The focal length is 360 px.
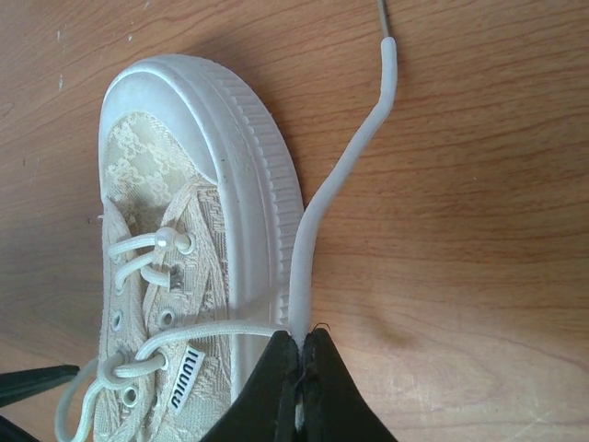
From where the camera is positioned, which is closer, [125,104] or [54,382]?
[125,104]

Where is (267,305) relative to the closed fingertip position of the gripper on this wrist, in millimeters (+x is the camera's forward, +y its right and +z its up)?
(41, -12, 2)

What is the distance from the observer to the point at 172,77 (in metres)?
0.145

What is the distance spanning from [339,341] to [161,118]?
4.75 inches

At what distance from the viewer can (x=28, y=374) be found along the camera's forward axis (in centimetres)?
17.4

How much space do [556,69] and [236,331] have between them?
0.136 metres

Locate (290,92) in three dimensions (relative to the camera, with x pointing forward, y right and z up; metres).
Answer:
(0.170, -0.002, 0.060)

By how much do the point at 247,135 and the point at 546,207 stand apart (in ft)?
0.359

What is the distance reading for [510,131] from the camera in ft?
0.396

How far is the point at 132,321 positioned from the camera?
0.147 meters

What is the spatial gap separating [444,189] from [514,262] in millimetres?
34

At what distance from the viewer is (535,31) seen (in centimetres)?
11.6

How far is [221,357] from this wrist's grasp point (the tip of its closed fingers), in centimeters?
5.1

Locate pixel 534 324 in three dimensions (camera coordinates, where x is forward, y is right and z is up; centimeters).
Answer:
(11.9, 8.0, -3.5)

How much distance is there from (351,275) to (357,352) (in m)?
0.033

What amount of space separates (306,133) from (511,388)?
0.127m

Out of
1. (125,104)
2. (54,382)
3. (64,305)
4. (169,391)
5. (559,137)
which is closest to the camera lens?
(559,137)

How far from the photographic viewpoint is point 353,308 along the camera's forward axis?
0.155 m

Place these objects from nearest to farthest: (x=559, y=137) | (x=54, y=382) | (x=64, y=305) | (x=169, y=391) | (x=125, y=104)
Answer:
(x=559, y=137) → (x=169, y=391) → (x=125, y=104) → (x=54, y=382) → (x=64, y=305)

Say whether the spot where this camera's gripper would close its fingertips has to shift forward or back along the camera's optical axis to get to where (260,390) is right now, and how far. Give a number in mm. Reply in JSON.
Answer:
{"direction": "back", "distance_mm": 34}

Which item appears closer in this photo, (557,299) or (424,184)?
(557,299)

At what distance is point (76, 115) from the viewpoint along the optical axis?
11.15 inches

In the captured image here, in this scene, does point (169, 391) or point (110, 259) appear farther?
point (110, 259)

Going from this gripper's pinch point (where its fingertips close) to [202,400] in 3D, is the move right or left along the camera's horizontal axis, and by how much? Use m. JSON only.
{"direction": "left", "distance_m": 0.035}

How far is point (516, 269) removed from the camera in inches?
4.77

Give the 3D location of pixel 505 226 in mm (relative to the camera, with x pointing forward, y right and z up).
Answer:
(123, 72, -2)

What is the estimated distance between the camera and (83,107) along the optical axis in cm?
27.6
